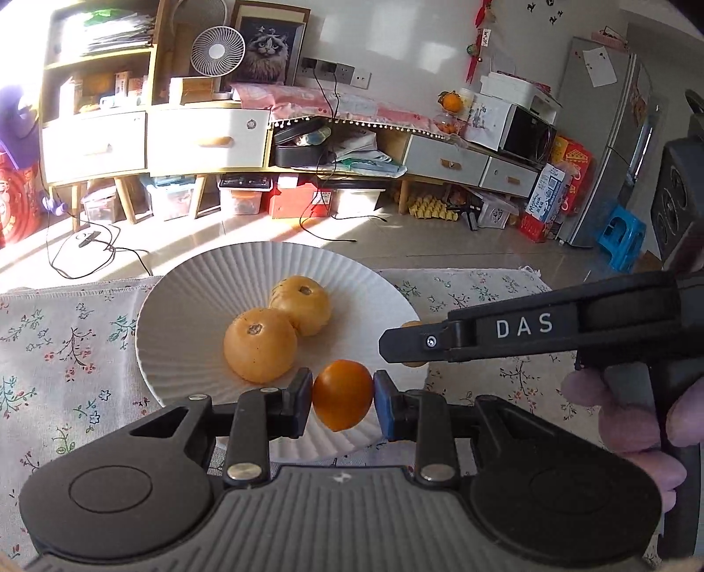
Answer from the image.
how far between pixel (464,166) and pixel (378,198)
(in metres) 0.42 m
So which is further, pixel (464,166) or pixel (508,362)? pixel (464,166)
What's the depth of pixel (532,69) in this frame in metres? 1.33 m
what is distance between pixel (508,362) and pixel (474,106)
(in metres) 1.52 m
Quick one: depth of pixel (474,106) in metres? 1.31 m
